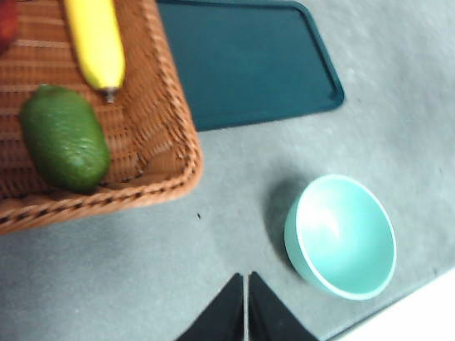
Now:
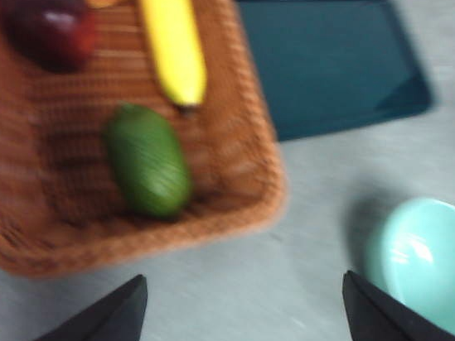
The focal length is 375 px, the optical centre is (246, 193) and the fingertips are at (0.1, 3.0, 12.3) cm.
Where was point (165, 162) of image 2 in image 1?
[83, 136]
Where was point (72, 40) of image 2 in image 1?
out of view
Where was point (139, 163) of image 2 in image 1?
[56, 136]
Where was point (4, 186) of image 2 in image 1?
out of view
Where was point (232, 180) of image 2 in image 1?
[153, 160]
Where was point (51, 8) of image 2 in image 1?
out of view
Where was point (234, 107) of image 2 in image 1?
[154, 91]
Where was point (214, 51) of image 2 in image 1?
[134, 42]
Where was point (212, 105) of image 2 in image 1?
[134, 91]
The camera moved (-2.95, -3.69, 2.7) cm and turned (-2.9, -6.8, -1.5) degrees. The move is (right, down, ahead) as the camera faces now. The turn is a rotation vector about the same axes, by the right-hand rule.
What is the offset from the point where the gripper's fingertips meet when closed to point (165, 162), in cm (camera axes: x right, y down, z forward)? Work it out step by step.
In image 1: (83, 136)
Lens distortion: small
With the camera's turn undone = (83, 136) rotated by (2.9, 6.8, 1.5) degrees = (134, 116)
Disparity in y = 116 − 162 = -46 px
Pixels from centre = 116 − 193 = -77 px
Depth = (focal length × move down − pixels from centre × move ahead) / disparity = (375 × (-3.69) − (-77) × 2.7) / (-46) = (-1383.75 − (-207.9)) / (-46) = -1175.85 / (-46) = 25.6 cm
Right of the camera = (x − centre x) × depth / focal length = (165 − 246) × 25.6 / 375 = -5.5 cm
Down from the camera = (y − centre y) × depth / focal length = (162 − 193) × 25.6 / 375 = -2.1 cm
From the fingertips = (right, down, depth) − fingertips = (-5.5, -2.1, 25.6) − (0.1, 3.0, 12.3) = (-5.6, -5.1, 13.3) cm
Between the fingers? no
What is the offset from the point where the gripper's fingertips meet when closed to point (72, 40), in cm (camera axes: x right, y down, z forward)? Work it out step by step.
In image 1: out of view, so can't triangulate
Estimated depth ≈ 25.8 cm
Right of the camera = (x − centre x) × depth / focal length = (72 − 246) × 25.8 / 375 = -12.0 cm
Down from the camera = (y − centre y) × depth / focal length = (40 − 193) × 25.8 / 375 = -10.5 cm
From the fingertips = (right, down, depth) − fingertips = (-12.0, -10.5, 25.8) − (0.1, 3.0, 12.3) = (-12.1, -13.5, 13.5) cm
Between the fingers? no
